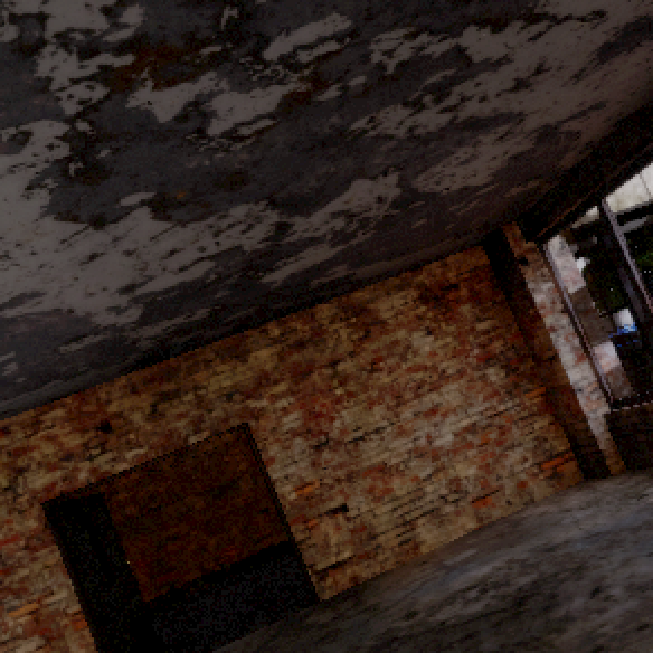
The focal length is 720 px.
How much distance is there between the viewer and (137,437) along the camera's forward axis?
7.89 m

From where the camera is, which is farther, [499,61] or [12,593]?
[12,593]

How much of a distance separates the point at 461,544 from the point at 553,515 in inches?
41.9

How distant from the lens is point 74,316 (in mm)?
5469

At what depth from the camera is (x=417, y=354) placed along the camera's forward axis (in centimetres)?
874

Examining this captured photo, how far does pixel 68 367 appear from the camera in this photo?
677cm

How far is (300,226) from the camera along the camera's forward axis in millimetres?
5678

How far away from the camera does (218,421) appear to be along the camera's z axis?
8.10 metres

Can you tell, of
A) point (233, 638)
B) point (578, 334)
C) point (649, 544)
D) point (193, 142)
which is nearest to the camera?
point (193, 142)

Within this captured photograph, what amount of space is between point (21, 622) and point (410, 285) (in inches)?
230

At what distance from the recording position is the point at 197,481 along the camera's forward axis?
1653cm

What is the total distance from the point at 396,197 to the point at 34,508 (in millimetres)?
5019

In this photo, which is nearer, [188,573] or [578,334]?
[578,334]

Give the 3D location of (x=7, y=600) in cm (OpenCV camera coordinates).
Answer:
(-336, 291, 722)

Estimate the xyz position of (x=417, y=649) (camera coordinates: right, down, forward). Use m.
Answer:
(0.64, 2.27, 4.78)

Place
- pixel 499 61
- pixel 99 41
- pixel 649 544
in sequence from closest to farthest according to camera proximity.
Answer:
pixel 99 41 → pixel 499 61 → pixel 649 544

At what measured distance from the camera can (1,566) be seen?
730 cm

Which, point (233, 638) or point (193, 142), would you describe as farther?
point (233, 638)

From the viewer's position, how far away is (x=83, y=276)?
4788mm

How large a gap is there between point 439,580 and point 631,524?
70.9 inches

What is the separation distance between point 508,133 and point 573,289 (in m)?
3.58

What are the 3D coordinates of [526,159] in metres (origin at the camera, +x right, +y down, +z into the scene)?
(1.75, -1.41, 6.49)

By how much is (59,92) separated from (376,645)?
4.35 m
